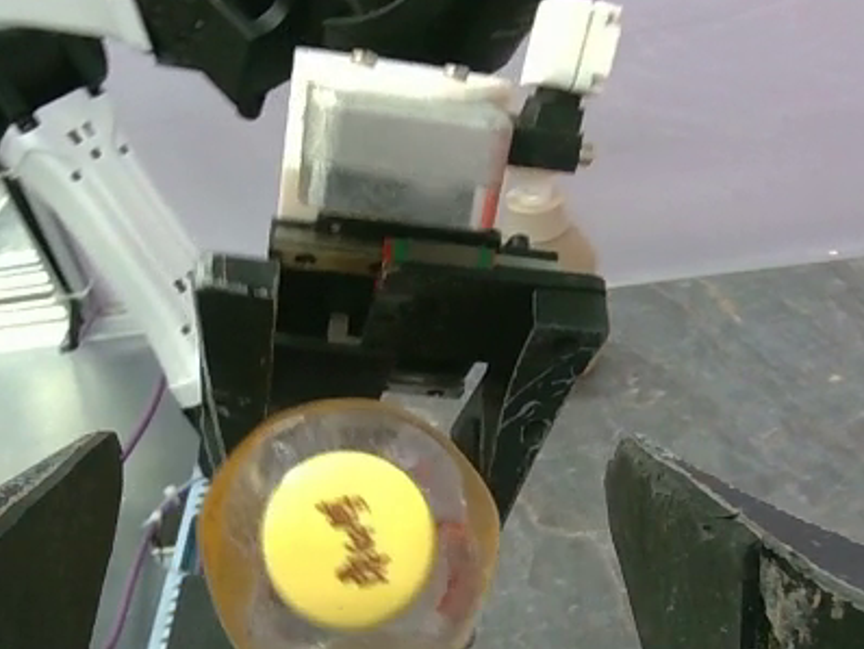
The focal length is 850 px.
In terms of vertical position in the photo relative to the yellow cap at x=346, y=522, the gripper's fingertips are further up.
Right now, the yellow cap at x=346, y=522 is 14 mm from the gripper tips.
